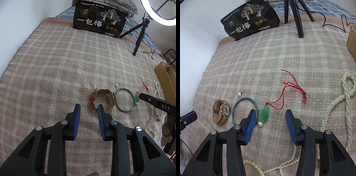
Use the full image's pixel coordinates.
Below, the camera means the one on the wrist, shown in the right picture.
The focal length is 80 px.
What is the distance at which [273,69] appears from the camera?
0.616 ft

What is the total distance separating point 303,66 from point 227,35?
0.612 metres

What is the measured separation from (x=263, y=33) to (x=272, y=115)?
0.286m

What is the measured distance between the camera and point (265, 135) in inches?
5.49

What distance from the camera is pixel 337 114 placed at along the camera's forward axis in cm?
10.0

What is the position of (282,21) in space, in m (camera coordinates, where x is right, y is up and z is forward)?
(0.059, 0.282, 0.267)

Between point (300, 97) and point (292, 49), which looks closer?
point (300, 97)

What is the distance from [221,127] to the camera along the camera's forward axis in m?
0.188

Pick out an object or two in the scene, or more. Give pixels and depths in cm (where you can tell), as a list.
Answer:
- green pendant [265,113]: 15.6 cm
- long pearl necklace [347,97]
- pearl stud [239,94]: 19.9 cm
- thin blue bangle [244,110]
- tripod [298,18]
- tangled red cord [304,92]

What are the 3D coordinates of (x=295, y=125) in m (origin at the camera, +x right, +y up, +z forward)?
(0.028, -0.039, 0.077)

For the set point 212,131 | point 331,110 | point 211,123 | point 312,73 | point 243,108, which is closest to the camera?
point 212,131

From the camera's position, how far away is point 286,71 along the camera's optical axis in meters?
0.172

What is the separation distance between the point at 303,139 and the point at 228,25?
44.4cm

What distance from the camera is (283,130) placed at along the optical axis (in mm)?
131

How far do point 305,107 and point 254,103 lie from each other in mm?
101

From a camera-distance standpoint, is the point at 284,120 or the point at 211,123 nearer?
the point at 284,120

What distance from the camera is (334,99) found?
11.1 cm

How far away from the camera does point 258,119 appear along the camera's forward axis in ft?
0.518
